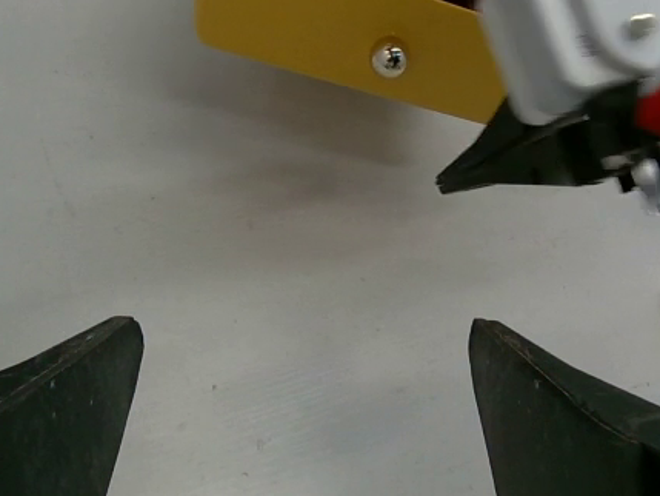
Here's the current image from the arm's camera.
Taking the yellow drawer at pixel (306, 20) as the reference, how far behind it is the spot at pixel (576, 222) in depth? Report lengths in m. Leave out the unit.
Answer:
0.187
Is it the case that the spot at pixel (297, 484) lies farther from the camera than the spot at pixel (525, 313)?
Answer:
No
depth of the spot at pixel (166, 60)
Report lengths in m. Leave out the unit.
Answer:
0.472
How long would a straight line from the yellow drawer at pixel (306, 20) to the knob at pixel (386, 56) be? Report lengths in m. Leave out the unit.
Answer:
0.049
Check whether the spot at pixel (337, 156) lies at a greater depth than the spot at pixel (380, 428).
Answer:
Yes
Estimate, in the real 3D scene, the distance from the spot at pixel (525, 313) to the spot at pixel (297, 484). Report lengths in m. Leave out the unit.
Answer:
0.222
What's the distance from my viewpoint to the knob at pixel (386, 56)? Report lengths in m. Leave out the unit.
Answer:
0.348
